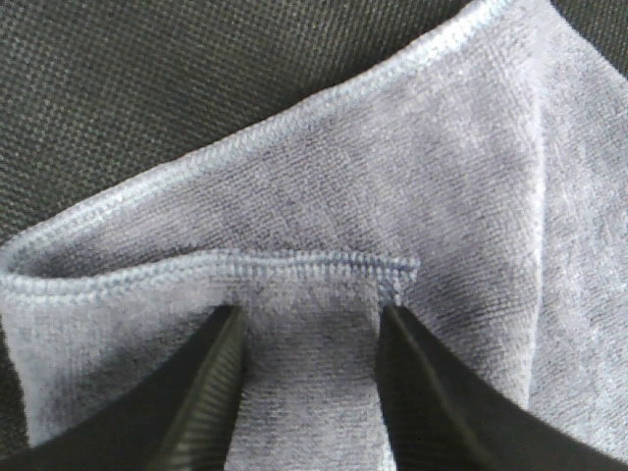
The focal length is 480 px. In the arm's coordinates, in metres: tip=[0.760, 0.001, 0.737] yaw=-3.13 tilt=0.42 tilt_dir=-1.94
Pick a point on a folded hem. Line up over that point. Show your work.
Folded hem: pixel (294, 263)
Spot straight below the gripper: (308, 337)
Offset right in the picture ~ -0.004 m
Offset up in the picture ~ 0.019 m
Picture right, in the arm's axes = (cos(yaw), sin(yaw)) = (cos(-3.13), sin(-3.13)) = (-1.000, -0.012)
Picture up, in the arm's axes = (-sin(yaw), cos(yaw)) = (0.012, -1.000)
Move = offset right * picture right + offset up * picture up = -0.004 * (-1.000, -0.012) + 0.019 * (0.012, -1.000) = (0.004, -0.019) m
New position = tip + move = (0.760, 0.001) + (0.004, -0.019) = (0.764, -0.018) m
Length of the move = sqrt(0.004**2 + (-0.019)**2) = 0.019 m
Lined up before moving (within 0.02 m)? 0.019 < 0.02, so yes
